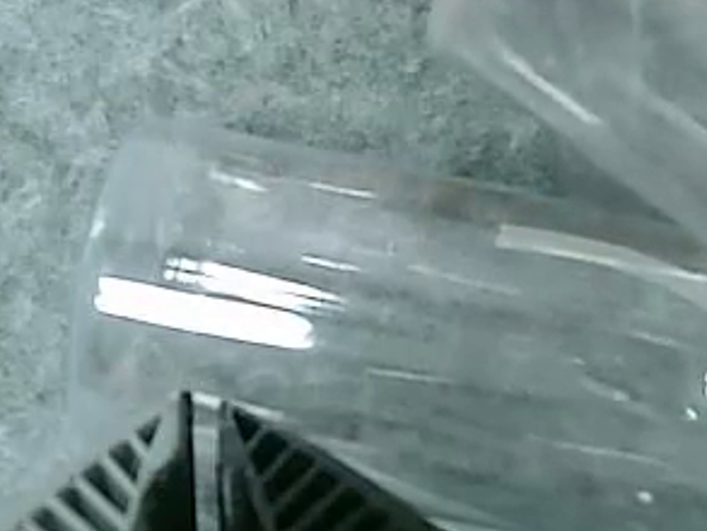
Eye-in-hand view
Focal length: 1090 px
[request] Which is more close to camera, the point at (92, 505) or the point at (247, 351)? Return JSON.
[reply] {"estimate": "point at (92, 505)"}
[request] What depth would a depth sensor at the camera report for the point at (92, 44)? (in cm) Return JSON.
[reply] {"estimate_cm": 16.5}
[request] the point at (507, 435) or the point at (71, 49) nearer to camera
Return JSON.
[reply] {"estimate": "point at (507, 435)"}
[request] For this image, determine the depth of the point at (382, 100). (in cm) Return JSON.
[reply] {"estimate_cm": 15.3}
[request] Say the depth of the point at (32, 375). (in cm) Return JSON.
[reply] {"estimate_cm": 15.5}
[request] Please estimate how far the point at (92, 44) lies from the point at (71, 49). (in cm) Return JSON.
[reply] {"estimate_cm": 0.3}
